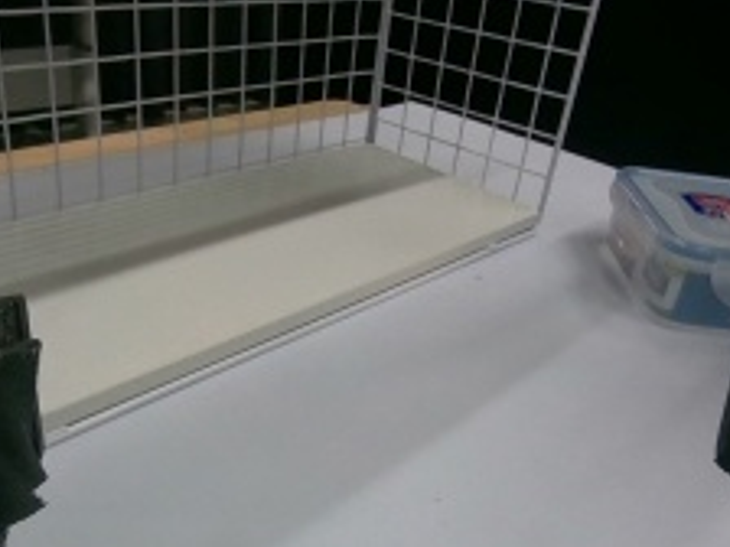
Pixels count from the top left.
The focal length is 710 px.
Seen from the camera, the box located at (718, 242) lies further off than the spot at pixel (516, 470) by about 10 cm.
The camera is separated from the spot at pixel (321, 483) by 25 cm.
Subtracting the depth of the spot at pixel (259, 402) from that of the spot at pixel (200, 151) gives 23 cm.
